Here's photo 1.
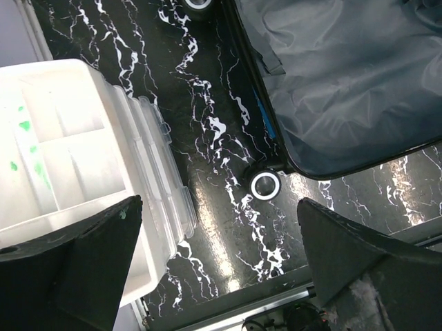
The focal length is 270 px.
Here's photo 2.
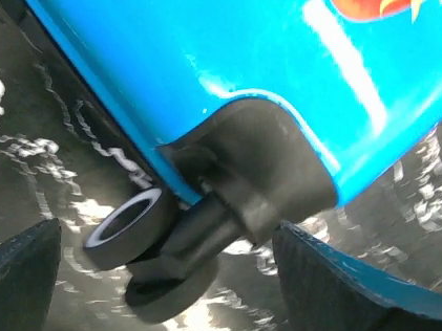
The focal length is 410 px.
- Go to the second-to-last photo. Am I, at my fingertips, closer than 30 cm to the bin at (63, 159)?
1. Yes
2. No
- 1.
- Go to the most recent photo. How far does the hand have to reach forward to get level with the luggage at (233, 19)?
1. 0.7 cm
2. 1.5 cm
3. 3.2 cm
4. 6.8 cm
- 4.
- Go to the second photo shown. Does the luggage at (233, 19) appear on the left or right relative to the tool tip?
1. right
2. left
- 1.
